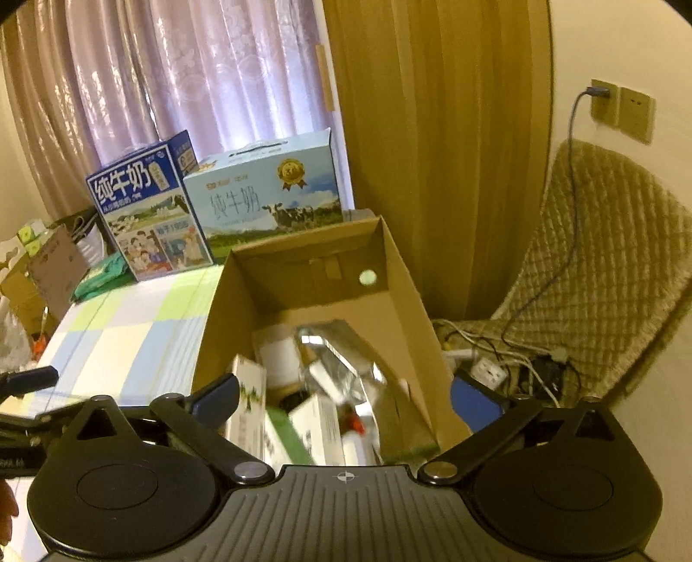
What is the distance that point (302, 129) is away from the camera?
4.252 ft

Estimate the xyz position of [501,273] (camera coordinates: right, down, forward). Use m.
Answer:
(0.460, -0.073, 0.879)

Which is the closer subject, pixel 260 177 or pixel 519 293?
pixel 260 177

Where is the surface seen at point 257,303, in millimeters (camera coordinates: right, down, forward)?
(-134, 8, 483)

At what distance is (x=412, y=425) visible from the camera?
0.889 feet

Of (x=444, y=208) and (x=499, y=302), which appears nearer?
(x=444, y=208)

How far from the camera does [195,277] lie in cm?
62.2

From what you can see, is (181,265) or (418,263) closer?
(181,265)

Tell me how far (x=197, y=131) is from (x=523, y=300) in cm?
149.7

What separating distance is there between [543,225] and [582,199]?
14.7cm

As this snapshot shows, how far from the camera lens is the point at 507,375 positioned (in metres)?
0.674

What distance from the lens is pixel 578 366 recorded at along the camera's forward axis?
535 millimetres

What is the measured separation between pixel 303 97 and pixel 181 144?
914mm

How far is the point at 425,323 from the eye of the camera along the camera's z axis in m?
0.281

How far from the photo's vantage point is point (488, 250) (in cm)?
82.1

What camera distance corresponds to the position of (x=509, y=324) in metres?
0.781

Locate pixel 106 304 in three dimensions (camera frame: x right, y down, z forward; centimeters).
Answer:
(-55.8, 1.5, 60.9)

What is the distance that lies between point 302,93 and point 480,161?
92.1 centimetres

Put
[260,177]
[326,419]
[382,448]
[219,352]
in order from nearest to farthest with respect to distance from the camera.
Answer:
[382,448], [326,419], [219,352], [260,177]

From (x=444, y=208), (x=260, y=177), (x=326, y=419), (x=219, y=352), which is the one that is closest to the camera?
(x=326, y=419)

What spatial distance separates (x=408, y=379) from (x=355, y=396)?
0.104 m

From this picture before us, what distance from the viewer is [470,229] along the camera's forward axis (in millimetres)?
774

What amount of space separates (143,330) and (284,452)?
0.424 m
